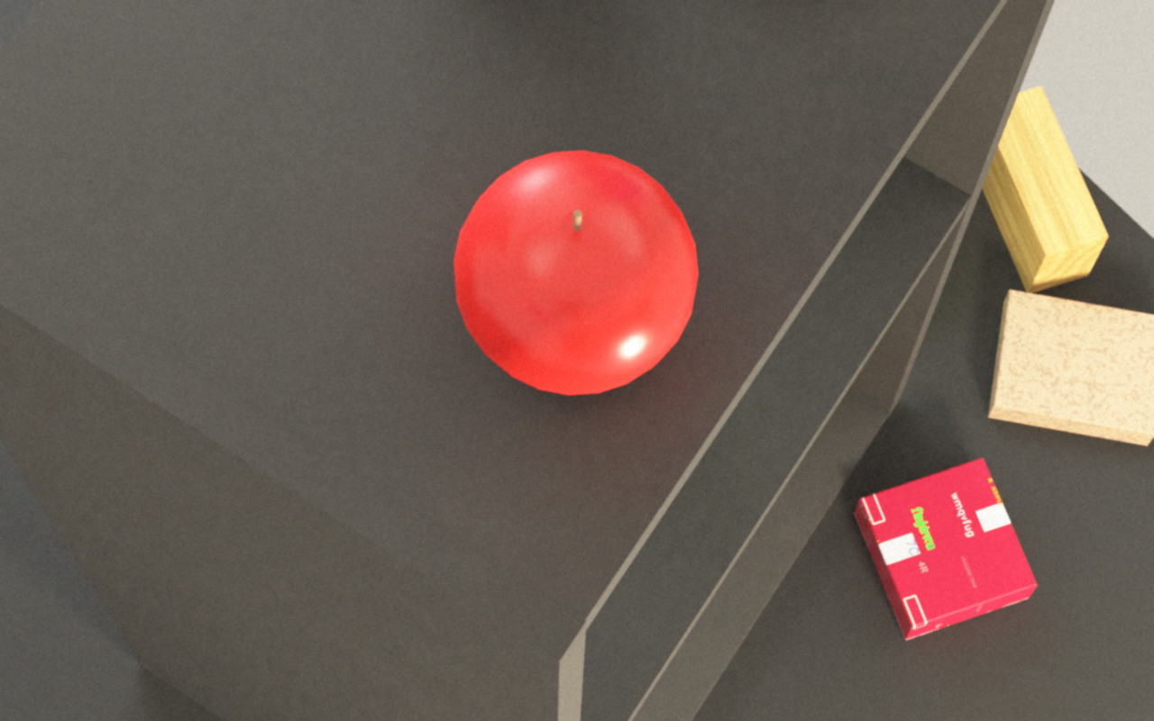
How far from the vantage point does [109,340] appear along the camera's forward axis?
82.0 cm

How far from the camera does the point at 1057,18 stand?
2450mm

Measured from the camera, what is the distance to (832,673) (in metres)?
1.413

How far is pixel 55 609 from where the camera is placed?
1421 mm

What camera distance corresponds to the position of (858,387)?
4.756ft

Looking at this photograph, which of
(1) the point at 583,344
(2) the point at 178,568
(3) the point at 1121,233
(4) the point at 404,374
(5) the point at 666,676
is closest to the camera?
(1) the point at 583,344

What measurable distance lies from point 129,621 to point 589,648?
0.997ft

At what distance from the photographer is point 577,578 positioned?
794 mm

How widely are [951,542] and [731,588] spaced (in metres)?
0.126

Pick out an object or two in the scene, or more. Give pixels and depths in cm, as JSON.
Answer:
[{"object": "block", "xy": [1042, 198], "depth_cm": 145.5}]

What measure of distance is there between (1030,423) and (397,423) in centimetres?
72.8

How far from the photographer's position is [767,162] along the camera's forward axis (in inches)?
33.32

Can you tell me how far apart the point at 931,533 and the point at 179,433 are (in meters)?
0.674

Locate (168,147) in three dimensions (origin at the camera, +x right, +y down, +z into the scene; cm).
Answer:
(-13.8, -7.2, 84.6)

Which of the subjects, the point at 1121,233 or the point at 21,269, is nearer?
the point at 21,269

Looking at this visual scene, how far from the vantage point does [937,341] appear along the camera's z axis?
148.6 cm

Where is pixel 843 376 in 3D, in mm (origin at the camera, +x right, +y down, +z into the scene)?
(121, 7, 1140)

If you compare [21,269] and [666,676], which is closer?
[21,269]
